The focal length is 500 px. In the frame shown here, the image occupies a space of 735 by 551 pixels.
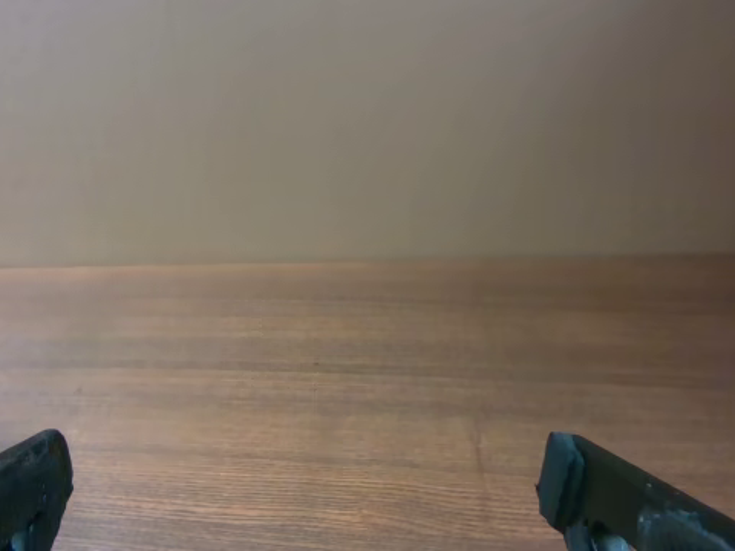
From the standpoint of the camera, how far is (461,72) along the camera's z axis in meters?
0.541

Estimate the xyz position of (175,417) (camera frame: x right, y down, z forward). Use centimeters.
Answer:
(-15.0, 11.1, 37.3)

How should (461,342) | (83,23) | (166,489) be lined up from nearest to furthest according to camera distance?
1. (166,489)
2. (461,342)
3. (83,23)

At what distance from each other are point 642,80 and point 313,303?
0.417 meters

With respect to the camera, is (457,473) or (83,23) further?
(83,23)

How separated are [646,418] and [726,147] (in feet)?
1.213

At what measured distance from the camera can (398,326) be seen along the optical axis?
492mm

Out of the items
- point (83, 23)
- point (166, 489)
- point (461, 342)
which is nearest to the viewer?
point (166, 489)

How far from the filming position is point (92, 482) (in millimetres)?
313

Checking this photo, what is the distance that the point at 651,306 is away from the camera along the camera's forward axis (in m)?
0.522

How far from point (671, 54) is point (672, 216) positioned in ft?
0.596

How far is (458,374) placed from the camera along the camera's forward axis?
0.423 meters

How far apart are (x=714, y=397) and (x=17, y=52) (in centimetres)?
75.2

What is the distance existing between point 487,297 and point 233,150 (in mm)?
334

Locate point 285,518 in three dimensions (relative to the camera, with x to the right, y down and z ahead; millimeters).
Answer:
(-50, 146, 294)

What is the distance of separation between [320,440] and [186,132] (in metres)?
0.400

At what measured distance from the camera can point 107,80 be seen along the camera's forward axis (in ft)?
1.765

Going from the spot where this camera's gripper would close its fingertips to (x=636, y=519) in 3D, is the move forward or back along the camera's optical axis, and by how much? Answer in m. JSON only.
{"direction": "back", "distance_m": 0.019}

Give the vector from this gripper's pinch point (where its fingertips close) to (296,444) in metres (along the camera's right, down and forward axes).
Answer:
(-0.040, 0.085, 0.254)

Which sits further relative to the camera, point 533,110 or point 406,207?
point 406,207

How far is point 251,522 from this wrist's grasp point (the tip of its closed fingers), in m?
0.234

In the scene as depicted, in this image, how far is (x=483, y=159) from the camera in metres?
0.584

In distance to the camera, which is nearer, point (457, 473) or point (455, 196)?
point (457, 473)

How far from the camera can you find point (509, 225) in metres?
0.621

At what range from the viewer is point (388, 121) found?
1.848 feet

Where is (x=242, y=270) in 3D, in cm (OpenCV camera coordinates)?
(-15.9, -0.7, 61.9)

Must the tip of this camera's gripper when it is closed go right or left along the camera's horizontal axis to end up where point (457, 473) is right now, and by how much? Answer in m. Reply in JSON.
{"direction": "right", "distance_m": 0.067}
